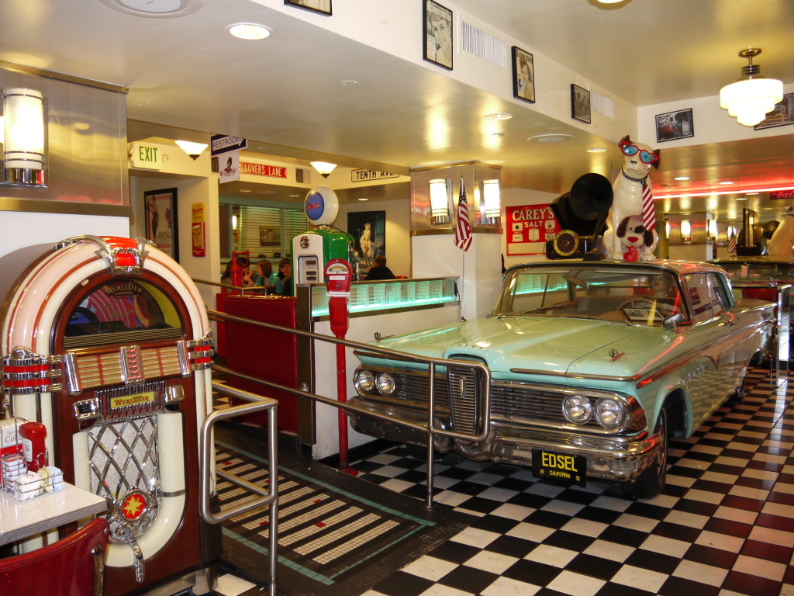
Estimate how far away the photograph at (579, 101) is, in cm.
434.0
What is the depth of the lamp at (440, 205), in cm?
564.7
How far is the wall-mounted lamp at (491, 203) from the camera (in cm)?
561.9
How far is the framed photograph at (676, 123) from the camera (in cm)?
516.3
